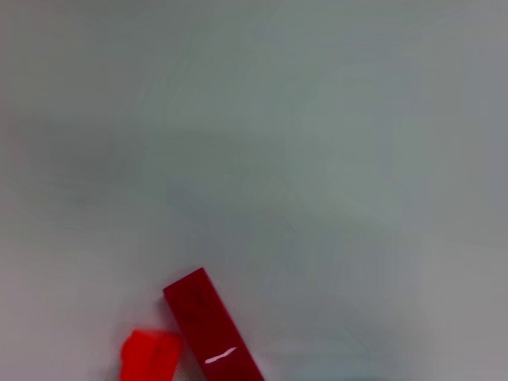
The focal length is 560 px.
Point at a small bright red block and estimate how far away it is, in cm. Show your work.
Pixel: (150, 356)
Opposite edges: (120, 355), (180, 355)
Size in the image = 180 − 120 = 60 px
True size ≈ 1.9 cm
Depth = focal length × true size / size in the image = 560 × 1.9 / 60 = 17.7 cm
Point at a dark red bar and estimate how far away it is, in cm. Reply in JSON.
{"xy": [209, 327], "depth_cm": 17.7}
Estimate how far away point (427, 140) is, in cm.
19.9
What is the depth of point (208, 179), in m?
0.192
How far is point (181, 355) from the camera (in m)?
0.185
